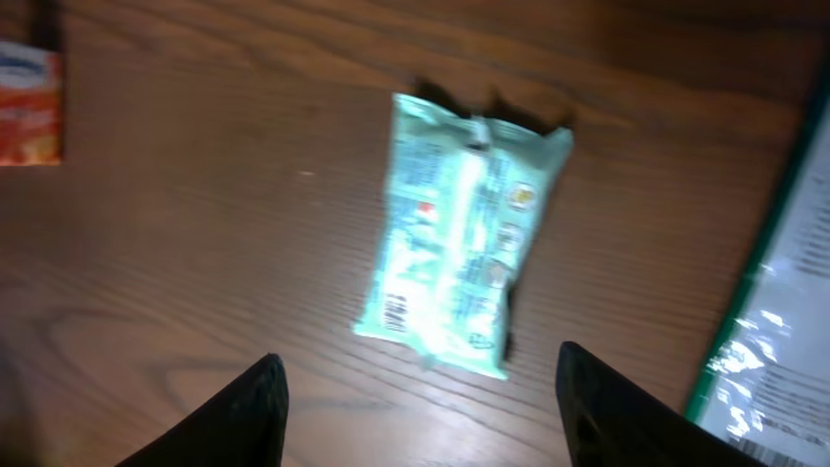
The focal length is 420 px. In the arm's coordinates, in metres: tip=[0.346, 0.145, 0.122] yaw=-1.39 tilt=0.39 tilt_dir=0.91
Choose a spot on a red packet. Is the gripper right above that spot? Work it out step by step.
Red packet: at (30, 65)
Where the gripper would land: (472, 277)
Offset right in the image ≈ -0.274 m
Offset up in the image ≈ 0.112 m
Image right, in the arm's axes = (cos(yaw), sin(yaw)) = (cos(-1.39), sin(-1.39)) = (0.180, -0.984)
Image up, in the arm's axes = (-sin(yaw), cos(yaw)) = (0.984, 0.180)
Move = offset right × image right + offset up × image up = -0.274 × (0.180, -0.984) + 0.112 × (0.984, 0.180) = (0.061, 0.290) m
New position = tip + move = (0.346, 0.145) + (0.061, 0.290) = (0.407, 0.435) m
Length of the move = √(0.061² + 0.290²) = 0.296 m
Lined up (within 0.02 m)? 0.296 ≥ 0.02, so no
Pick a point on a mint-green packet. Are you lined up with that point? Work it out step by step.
Mint-green packet: at (474, 167)
Where the gripper would land: (472, 277)
Offset right in the image ≈ -0.001 m
Offset up in the image ≈ 0.050 m
Image right, in the arm's axes = (cos(yaw), sin(yaw)) = (cos(-1.39), sin(-1.39)) = (0.180, -0.984)
Image up, in the arm's axes = (-sin(yaw), cos(yaw)) = (0.984, 0.180)
Move = offset right × image right + offset up × image up = -0.001 × (0.180, -0.984) + 0.050 × (0.984, 0.180) = (0.049, 0.010) m
New position = tip + move = (0.346, 0.145) + (0.049, 0.010) = (0.395, 0.155) m
Length of the move = √(0.049² + 0.010²) = 0.050 m
Lined up (within 0.02 m)? 0.050 ≥ 0.02, so no
